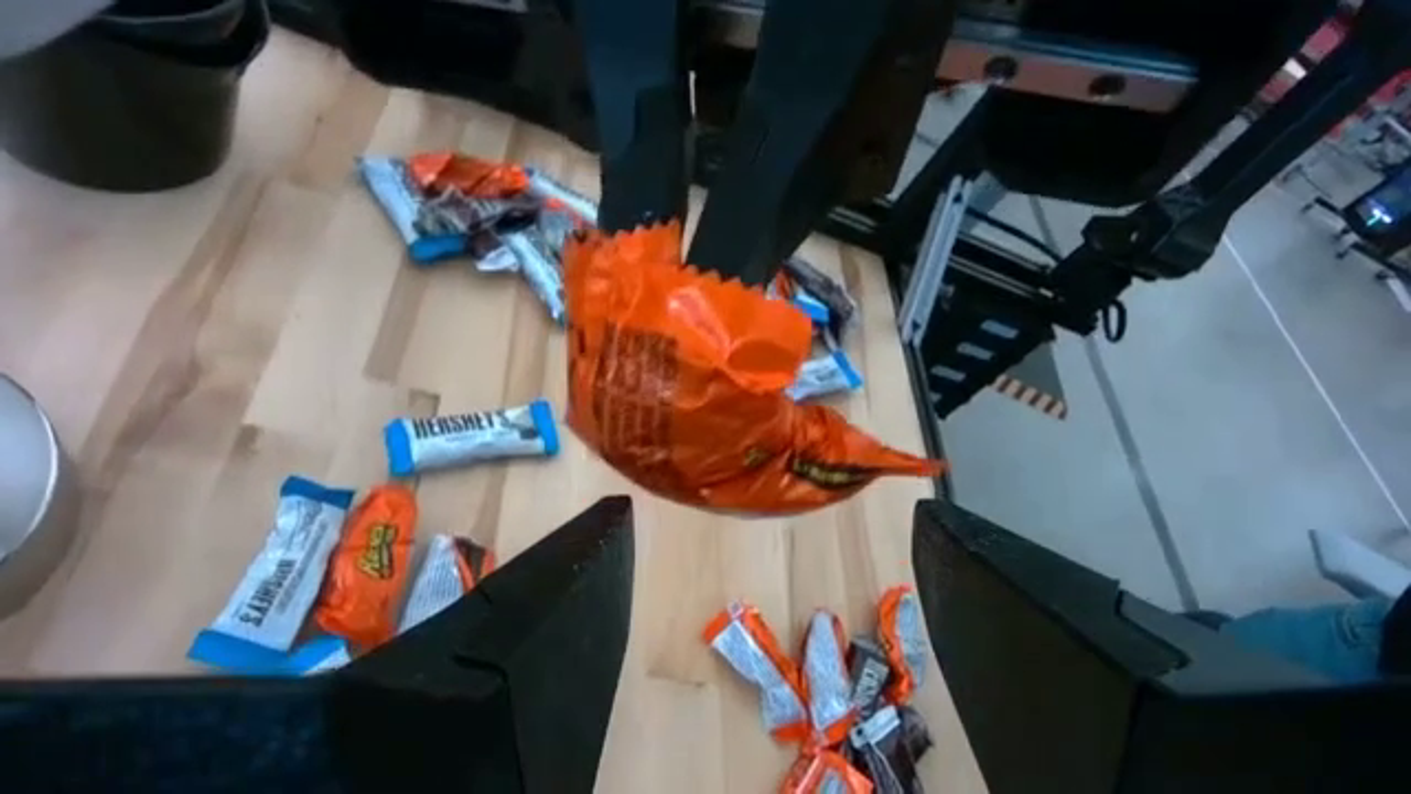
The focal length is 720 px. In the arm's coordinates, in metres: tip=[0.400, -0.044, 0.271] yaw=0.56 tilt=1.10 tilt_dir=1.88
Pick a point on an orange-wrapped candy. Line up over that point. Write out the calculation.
Orange-wrapped candy: pixel (688, 349)
Spot straight below the gripper: (777, 528)
Offset right in the image: about -0.025 m
Offset up in the image: about 0.007 m
Image right, in the arm's axes = (cos(yaw), sin(yaw)) = (cos(0.56), sin(0.56)) = (0.847, 0.531)
Image up, in the arm's axes = (-sin(yaw), cos(yaw)) = (-0.531, 0.847)
Move = offset right * image right + offset up * image up = -0.025 * (0.847, 0.531) + 0.007 * (-0.531, 0.847) = (-0.025, -0.007) m
New position = tip + move = (0.400, -0.044) + (-0.025, -0.007) = (0.375, -0.051) m
Length of the move = sqrt((-0.025)^2 + (-0.007)^2) = 0.026 m
Lined up before moving (within 0.02 m)? 0.026 >= 0.02, so no
